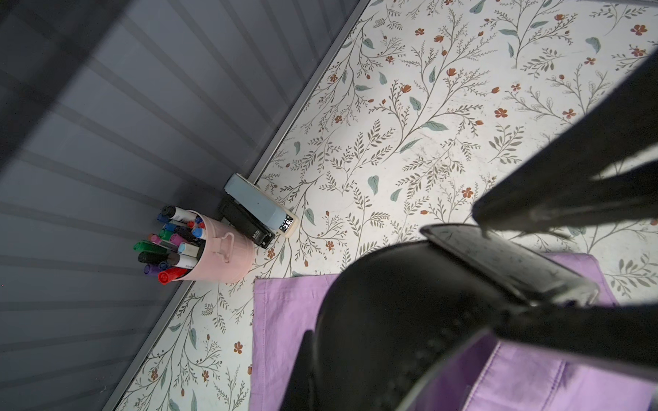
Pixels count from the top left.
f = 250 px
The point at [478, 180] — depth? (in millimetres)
358 millimetres
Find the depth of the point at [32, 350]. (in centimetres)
32.3 centimetres
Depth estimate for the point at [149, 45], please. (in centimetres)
29.1 centimetres
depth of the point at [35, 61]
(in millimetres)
227 millimetres
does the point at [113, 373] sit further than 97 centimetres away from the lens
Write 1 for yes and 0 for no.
0
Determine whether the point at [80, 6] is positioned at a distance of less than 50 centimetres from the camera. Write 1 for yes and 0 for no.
1
